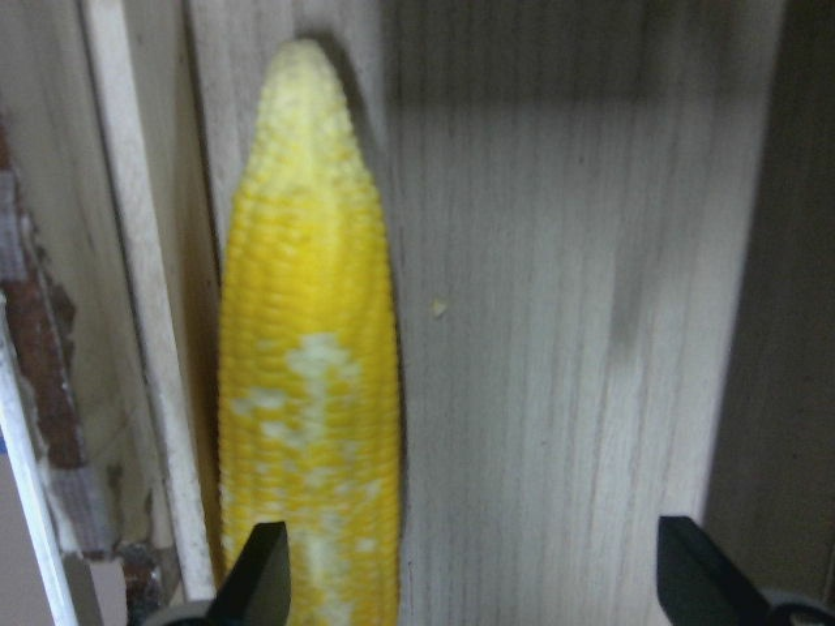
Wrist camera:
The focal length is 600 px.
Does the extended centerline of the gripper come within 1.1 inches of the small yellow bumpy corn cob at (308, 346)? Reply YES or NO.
NO

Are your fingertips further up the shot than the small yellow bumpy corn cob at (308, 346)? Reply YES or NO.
NO

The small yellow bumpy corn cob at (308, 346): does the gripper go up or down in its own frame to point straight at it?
up

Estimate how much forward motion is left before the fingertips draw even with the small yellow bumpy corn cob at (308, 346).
around 34 millimetres

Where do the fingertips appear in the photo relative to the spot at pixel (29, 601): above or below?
above

